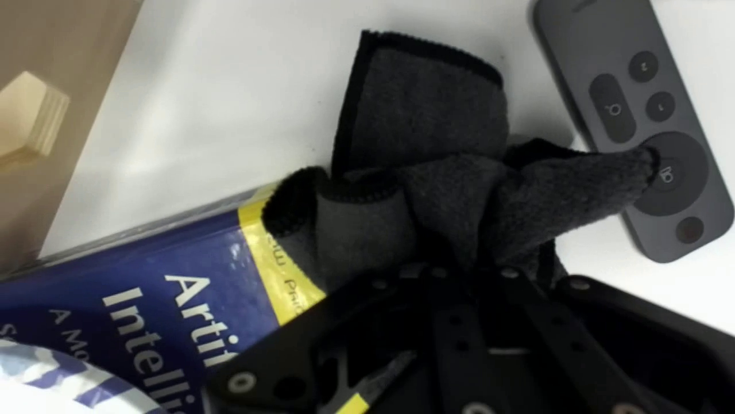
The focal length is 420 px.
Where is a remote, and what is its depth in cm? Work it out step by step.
Pixel: (637, 115)
Opposite edges: (590, 137), (687, 94)
Apparent size = √((687 - 590)² + (137 - 94)²) = 106 px
Physical size ≈ 4.6 cm
Distance from the camera = focal length · physical size / apparent size = 420 · 4.6 / 106 = 18.2 cm
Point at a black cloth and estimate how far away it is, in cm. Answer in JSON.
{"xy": [428, 109], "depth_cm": 15.8}
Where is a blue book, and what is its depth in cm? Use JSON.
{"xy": [189, 259], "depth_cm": 15.5}
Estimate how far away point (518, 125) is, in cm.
19.3
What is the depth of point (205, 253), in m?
0.15
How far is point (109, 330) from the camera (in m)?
0.16
